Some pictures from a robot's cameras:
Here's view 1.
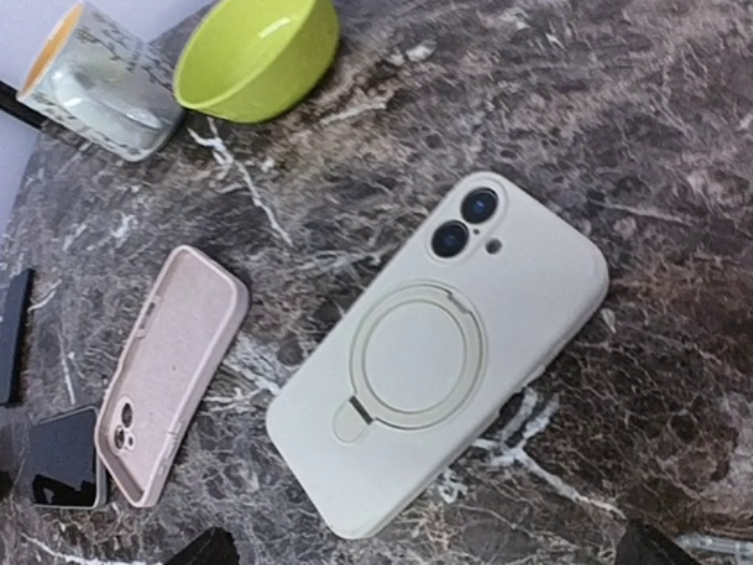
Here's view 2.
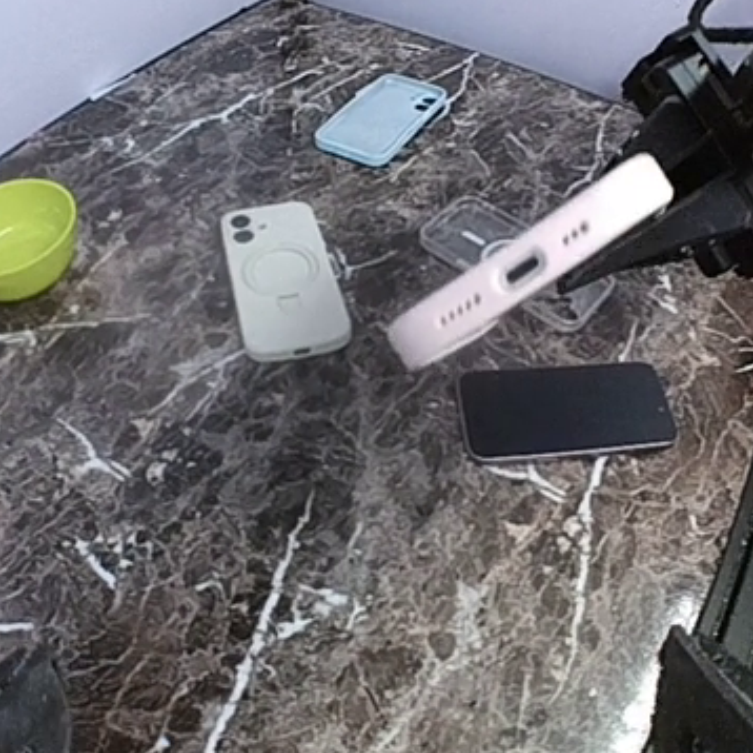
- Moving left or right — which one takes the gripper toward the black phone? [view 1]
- left
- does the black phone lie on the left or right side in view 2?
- right
